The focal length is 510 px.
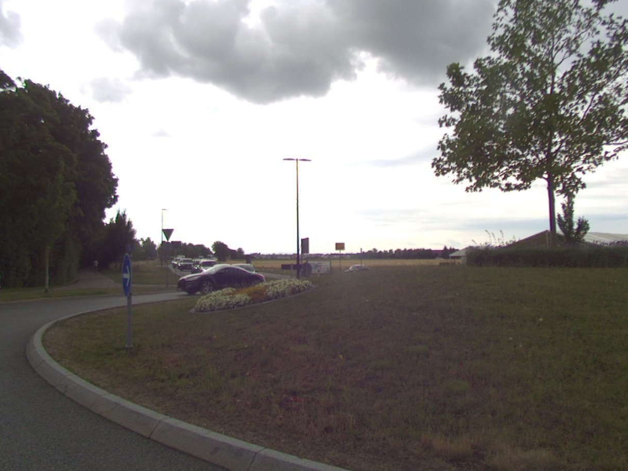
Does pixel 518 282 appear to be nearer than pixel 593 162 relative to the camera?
Yes

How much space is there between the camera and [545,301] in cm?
697

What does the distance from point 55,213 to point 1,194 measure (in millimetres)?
8494

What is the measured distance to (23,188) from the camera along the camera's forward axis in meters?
28.2

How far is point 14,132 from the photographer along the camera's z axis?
3144 cm

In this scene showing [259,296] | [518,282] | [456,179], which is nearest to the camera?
[518,282]

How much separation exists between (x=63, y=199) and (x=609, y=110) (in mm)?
22598

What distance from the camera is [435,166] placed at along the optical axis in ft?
49.3

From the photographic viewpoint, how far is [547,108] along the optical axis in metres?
11.7

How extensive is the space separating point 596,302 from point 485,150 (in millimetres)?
6998

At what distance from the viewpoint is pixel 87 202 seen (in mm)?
41233

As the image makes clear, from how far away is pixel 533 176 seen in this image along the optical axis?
1370 centimetres

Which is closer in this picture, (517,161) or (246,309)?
(246,309)

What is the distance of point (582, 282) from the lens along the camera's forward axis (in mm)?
8236

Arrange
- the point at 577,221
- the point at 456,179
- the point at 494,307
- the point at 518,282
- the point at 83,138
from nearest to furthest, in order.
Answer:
the point at 494,307 → the point at 518,282 → the point at 456,179 → the point at 577,221 → the point at 83,138

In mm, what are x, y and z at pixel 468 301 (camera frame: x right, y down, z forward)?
(2186, 903, 7310)

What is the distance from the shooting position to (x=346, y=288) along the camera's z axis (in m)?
9.51

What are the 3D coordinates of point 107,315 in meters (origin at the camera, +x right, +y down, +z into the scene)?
(-4.66, 1.77, 11.48)

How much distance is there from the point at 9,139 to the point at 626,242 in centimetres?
3189

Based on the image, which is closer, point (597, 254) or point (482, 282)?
point (482, 282)

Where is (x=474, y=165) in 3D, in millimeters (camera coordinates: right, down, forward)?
(4064, -1728, 13078)

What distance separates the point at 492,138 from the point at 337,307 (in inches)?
288

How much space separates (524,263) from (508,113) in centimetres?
355
